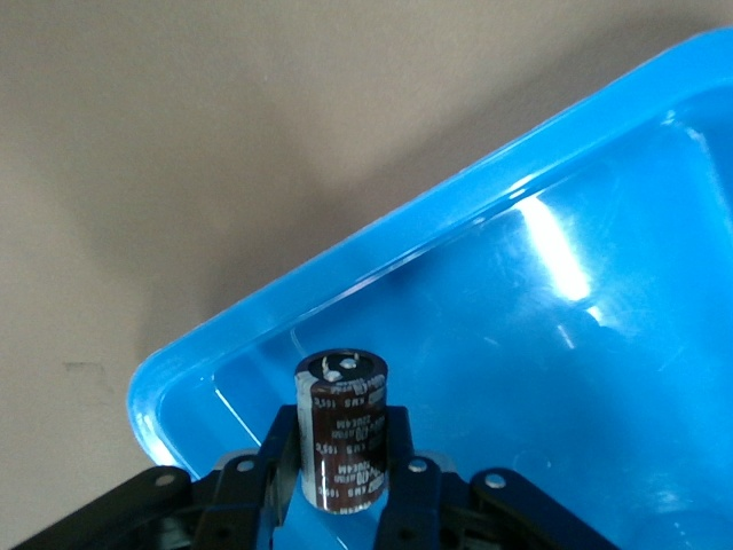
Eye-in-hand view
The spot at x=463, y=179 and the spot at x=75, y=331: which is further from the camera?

spot at x=75, y=331

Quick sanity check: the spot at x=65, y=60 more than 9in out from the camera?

No.

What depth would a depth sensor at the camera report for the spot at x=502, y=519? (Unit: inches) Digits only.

3.9

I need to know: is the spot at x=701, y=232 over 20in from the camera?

No.

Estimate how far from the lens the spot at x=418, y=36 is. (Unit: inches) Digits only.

5.9

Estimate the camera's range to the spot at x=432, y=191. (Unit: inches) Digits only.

5.3

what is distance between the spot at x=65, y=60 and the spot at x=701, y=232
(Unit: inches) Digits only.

9.4

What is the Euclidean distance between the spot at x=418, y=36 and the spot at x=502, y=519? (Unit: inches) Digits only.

5.7

